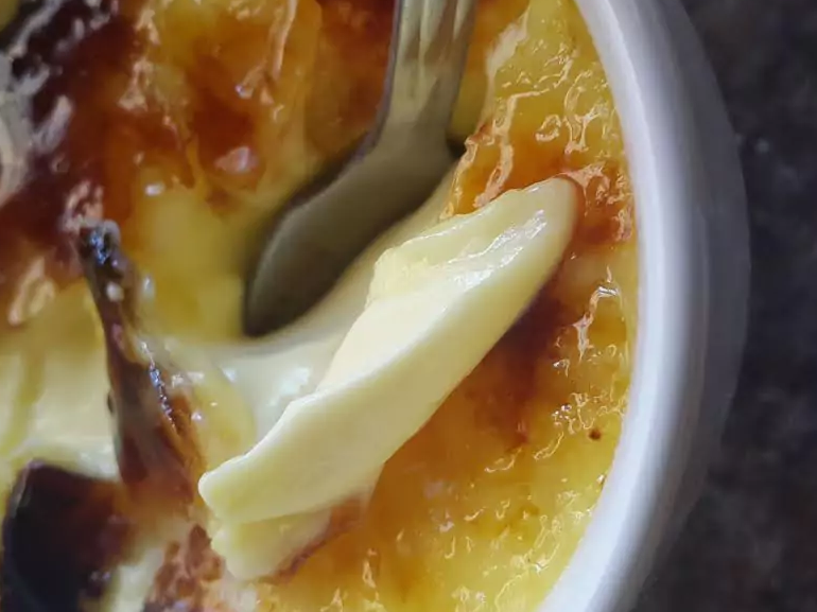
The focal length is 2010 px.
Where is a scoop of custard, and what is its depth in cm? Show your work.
Pixel: (389, 372)
Opposite edges: (223, 555), (562, 178)
Size in the image = sqrt((562 - 223)**2 + (555 - 178)**2) = 507 px
True size ~ 4.1 cm
Depth = focal length * true size / size in the image = 2010 * 4.1 / 507 = 16.3 cm
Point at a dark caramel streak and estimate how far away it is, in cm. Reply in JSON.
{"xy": [40, 138], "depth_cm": 17.3}
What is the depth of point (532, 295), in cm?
16.0
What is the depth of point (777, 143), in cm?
17.6
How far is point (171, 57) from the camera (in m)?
0.172
